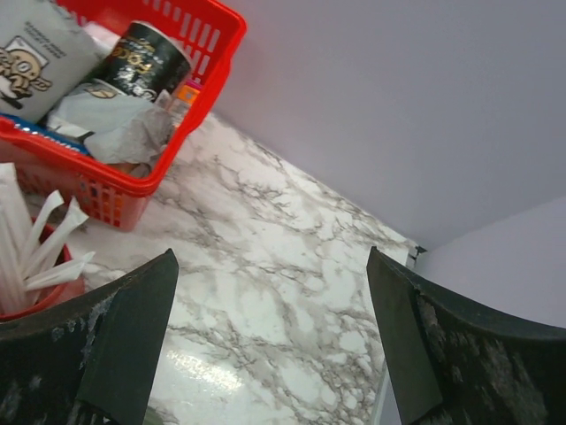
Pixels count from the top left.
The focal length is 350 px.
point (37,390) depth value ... 66 millimeters.
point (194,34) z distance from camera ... 526 millimeters.
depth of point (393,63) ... 487 millimeters.
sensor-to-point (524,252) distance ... 556 millimeters.
